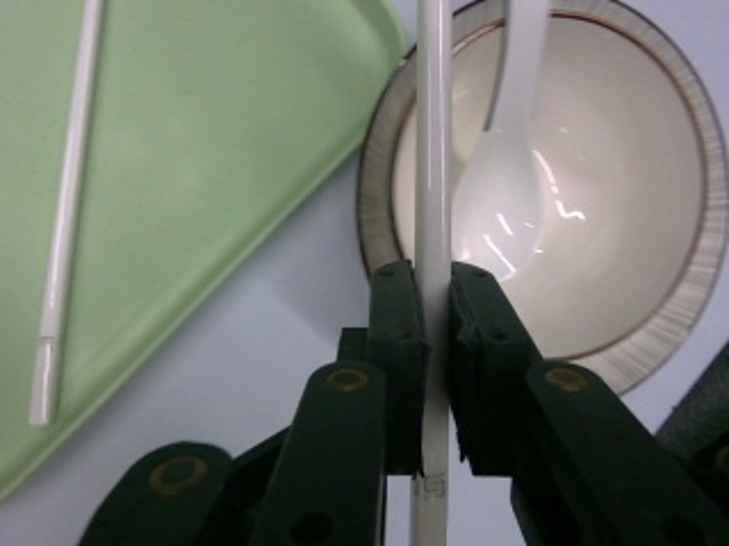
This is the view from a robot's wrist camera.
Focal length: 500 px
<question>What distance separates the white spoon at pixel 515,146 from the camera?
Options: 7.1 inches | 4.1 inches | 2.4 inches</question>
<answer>7.1 inches</answer>
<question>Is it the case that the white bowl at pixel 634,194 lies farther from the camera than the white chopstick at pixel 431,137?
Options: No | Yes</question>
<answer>Yes</answer>
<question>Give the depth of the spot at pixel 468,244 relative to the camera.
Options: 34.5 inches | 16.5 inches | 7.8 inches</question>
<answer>7.8 inches</answer>
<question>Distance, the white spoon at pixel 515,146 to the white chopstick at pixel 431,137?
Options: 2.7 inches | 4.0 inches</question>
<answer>4.0 inches</answer>
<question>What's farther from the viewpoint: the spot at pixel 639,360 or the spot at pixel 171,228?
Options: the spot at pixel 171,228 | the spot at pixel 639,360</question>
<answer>the spot at pixel 639,360</answer>
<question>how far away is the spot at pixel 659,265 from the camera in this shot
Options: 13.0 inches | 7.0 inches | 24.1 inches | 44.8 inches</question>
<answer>7.0 inches</answer>
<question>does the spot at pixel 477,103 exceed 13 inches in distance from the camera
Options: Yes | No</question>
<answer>No</answer>
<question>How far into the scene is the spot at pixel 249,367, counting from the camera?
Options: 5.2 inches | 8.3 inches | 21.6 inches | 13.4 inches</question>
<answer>8.3 inches</answer>
